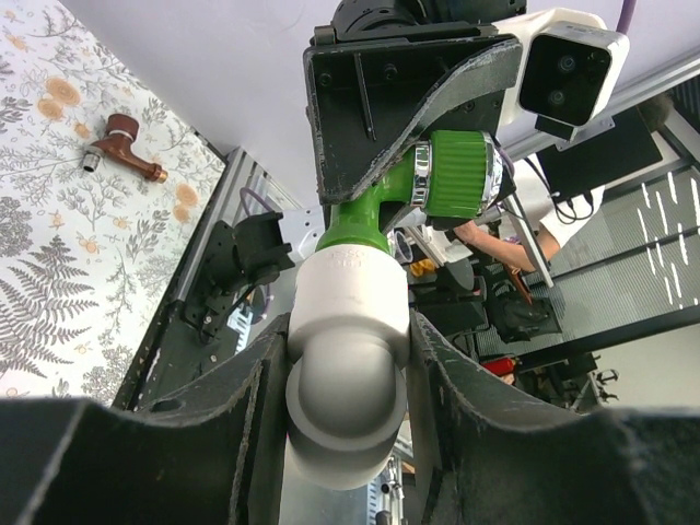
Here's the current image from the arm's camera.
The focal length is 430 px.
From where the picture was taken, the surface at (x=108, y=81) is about 62.4 cm away.
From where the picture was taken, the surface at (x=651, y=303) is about 381.3 cm away.
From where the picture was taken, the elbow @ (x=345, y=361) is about 11.2 cm away.
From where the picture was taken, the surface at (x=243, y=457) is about 7.0 cm away.
